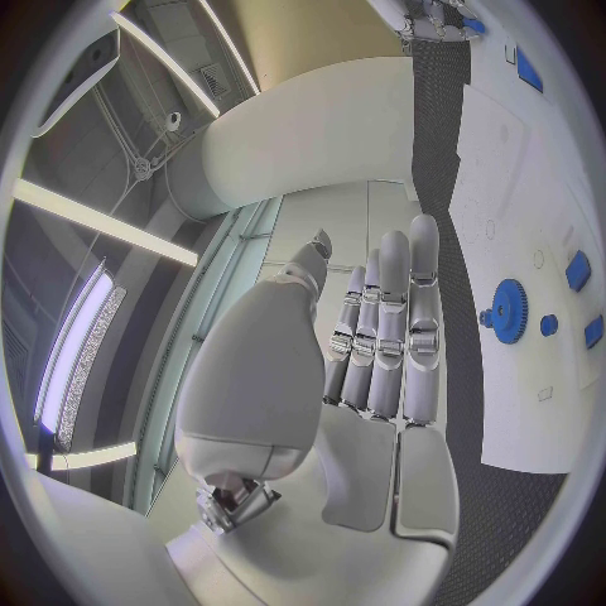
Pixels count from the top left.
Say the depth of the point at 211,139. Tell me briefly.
The point at 211,139 appears at a camera distance of 41.3 inches.
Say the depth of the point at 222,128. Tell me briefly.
The point at 222,128 appears at a camera distance of 38.6 inches.
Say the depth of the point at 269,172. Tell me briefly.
The point at 269,172 appears at a camera distance of 47.1 inches.
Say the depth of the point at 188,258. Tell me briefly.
The point at 188,258 appears at a camera distance of 51.4 inches.
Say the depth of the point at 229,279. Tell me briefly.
The point at 229,279 appears at a camera distance of 79.1 inches.
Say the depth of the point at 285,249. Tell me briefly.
The point at 285,249 appears at a camera distance of 58.7 inches.
